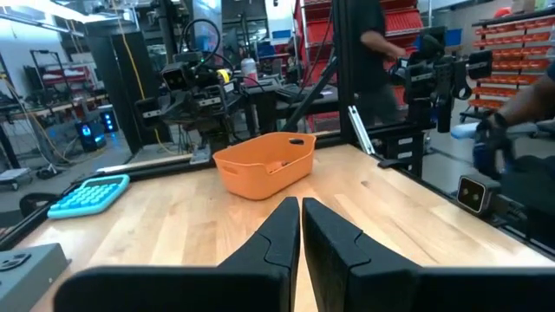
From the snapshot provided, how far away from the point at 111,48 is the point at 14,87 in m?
1.46

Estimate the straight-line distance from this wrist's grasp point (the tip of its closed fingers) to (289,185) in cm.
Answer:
47.0

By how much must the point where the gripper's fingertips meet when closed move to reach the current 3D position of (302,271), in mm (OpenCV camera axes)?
(17, 117, 229)

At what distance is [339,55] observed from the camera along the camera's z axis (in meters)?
0.71

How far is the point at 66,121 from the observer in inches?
174.85

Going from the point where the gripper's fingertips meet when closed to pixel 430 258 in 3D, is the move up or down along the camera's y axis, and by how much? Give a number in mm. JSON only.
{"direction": "down", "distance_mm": 99}

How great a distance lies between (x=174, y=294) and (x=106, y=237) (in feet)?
1.74

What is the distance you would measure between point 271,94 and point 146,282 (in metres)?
1.16

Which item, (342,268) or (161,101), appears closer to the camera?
(342,268)

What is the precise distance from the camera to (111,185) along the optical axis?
0.63m

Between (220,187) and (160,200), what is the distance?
0.411 ft

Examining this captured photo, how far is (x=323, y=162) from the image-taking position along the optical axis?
0.68 meters

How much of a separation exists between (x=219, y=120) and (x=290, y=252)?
664 mm

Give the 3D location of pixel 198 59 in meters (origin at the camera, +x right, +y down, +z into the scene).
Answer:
(-0.177, -0.216, 0.608)

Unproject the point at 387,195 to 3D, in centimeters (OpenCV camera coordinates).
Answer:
(18.6, 6.3, 48.7)

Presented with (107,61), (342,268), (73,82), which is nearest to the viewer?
(342,268)

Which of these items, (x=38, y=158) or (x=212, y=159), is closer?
(x=212, y=159)

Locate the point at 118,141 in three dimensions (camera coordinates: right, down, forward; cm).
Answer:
(-295.3, -31.6, 510.8)

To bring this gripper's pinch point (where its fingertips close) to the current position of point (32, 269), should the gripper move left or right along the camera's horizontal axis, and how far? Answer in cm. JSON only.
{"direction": "left", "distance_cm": 31.6}

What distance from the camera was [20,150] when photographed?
13.653ft

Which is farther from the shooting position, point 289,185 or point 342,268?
point 289,185

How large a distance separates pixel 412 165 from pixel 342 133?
24.6 cm

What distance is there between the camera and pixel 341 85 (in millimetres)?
743

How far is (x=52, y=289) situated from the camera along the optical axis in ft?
1.19

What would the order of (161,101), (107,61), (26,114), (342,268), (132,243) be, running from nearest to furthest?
(342,268)
(132,243)
(161,101)
(107,61)
(26,114)

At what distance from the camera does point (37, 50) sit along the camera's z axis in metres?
3.81

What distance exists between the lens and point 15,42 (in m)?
3.63
